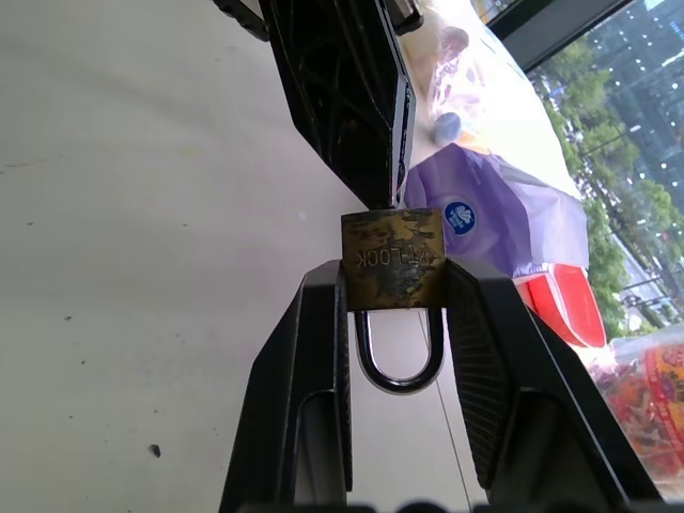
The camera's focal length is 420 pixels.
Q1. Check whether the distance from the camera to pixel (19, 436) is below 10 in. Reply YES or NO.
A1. YES

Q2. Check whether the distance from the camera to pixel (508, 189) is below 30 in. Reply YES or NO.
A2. YES

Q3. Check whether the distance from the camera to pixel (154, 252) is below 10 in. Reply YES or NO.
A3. YES

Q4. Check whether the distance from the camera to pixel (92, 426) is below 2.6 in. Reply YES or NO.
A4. NO

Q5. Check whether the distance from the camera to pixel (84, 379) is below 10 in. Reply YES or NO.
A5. YES

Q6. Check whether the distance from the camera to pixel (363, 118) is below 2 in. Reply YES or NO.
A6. NO

